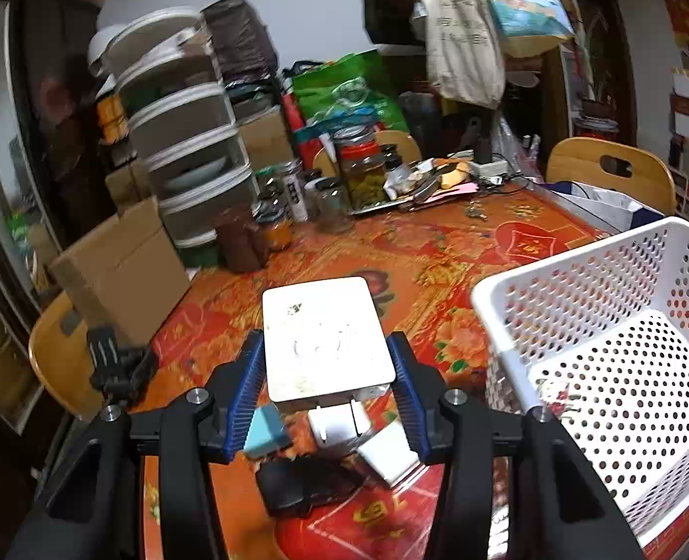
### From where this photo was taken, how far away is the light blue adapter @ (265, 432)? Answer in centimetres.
25.0

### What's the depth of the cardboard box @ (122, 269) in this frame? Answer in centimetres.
40.4

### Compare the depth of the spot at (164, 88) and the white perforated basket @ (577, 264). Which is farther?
spot at (164, 88)

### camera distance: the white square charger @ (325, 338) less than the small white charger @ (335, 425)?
yes

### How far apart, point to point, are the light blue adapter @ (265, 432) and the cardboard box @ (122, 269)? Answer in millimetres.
367

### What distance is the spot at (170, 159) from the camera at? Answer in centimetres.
50.6

